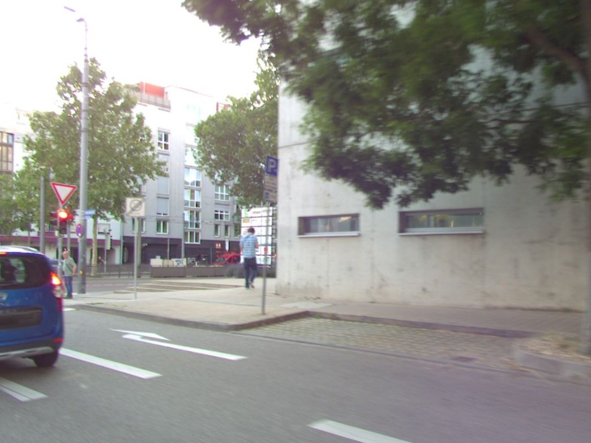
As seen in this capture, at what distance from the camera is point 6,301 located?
21.7 feet

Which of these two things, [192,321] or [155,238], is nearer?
[192,321]

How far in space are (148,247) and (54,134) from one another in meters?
36.1

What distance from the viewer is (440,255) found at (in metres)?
11.9

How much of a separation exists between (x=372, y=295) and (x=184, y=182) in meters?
63.3

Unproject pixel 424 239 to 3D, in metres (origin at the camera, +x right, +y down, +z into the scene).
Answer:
(3.02, 0.41, 12.19)

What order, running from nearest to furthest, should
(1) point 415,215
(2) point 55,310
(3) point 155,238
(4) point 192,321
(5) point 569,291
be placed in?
(2) point 55,310
(5) point 569,291
(4) point 192,321
(1) point 415,215
(3) point 155,238

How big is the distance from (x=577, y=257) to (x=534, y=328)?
256 cm

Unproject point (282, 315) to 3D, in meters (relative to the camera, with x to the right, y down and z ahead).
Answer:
(-0.28, 2.03, 11.79)

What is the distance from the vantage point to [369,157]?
1071 cm

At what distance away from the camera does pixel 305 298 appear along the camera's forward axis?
566 inches

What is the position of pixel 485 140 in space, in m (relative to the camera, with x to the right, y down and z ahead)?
(3.10, -1.27, 8.55)

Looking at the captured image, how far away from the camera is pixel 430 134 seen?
821 centimetres

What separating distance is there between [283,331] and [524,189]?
5789mm

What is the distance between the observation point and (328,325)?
11027 millimetres

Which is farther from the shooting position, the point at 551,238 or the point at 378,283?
the point at 378,283

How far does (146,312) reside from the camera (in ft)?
45.1

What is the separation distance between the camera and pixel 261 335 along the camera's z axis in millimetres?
10167

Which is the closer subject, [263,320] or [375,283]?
[263,320]

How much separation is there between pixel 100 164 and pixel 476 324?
104 ft

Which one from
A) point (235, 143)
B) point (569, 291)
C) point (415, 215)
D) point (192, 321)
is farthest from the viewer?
point (235, 143)

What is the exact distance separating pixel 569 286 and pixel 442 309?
2648 millimetres

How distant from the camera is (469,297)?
37.6ft
